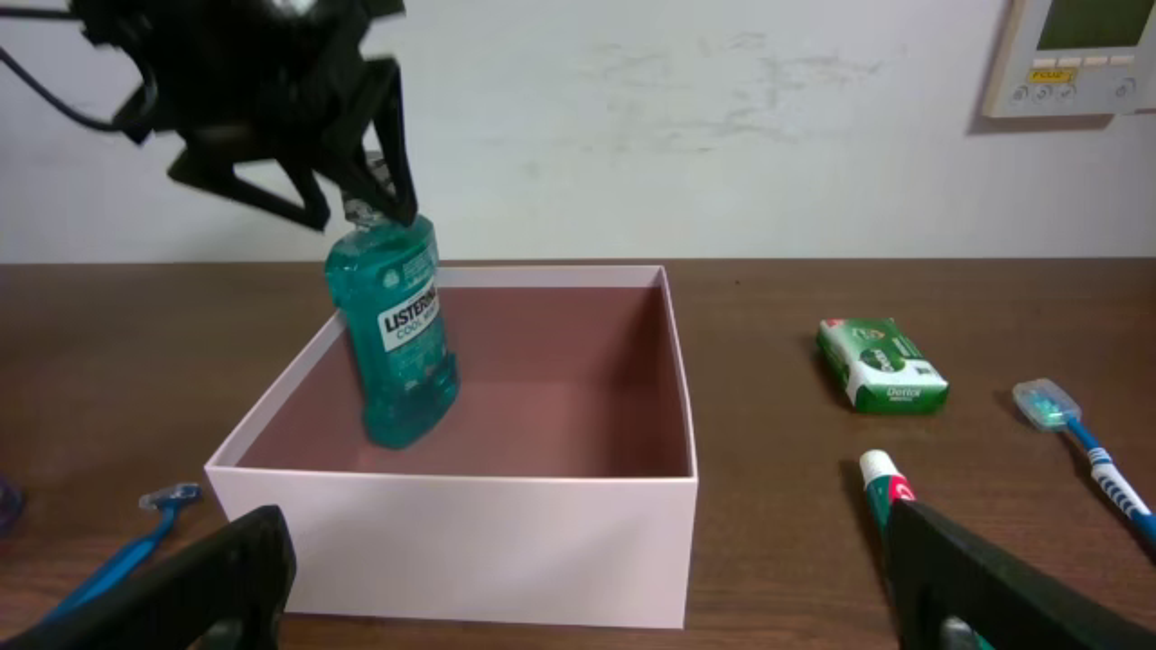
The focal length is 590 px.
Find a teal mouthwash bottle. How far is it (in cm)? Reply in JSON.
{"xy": [383, 259], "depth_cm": 31.4}
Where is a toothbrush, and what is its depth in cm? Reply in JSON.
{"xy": [1044, 403], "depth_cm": 37.0}
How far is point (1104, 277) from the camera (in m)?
0.563
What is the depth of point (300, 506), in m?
0.229
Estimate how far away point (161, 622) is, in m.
0.066
